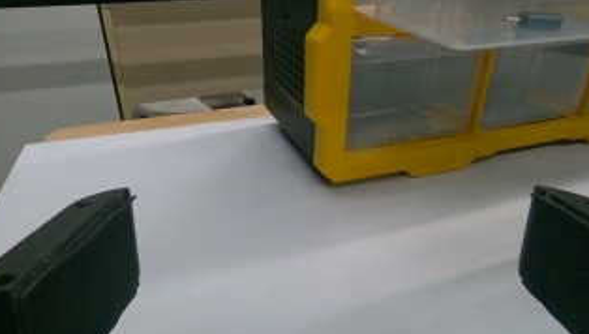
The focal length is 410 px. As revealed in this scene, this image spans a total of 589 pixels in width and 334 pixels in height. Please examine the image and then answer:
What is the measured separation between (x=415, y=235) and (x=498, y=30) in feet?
0.41

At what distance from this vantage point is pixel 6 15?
1115 millimetres

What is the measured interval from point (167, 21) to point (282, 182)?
116.7cm

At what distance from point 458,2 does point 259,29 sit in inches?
52.07

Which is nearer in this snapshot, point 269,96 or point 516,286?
point 516,286

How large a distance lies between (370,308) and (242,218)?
4.16 inches

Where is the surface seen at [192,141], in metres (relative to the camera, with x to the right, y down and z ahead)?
(-0.095, -0.024, 0.378)

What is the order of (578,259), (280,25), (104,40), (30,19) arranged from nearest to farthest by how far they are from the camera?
(578,259), (280,25), (30,19), (104,40)

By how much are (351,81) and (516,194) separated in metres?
0.15

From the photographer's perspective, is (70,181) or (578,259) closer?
(578,259)

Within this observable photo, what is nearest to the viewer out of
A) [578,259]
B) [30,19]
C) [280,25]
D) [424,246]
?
[578,259]

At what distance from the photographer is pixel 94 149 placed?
36.4 centimetres

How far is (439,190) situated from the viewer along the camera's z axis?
301 millimetres

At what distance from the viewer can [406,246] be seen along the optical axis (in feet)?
0.80

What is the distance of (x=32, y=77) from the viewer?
3.927ft

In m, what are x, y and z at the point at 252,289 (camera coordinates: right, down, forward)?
(-0.022, 0.064, 0.210)

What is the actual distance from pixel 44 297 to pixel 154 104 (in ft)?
4.66

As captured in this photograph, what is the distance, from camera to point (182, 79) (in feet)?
4.57

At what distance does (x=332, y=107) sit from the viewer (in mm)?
265

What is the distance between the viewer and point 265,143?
14.80 inches

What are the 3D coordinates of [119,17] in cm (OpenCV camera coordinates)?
(-53.6, -45.6, 123.9)

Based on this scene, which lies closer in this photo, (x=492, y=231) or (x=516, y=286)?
(x=516, y=286)

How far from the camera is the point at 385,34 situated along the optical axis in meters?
0.26
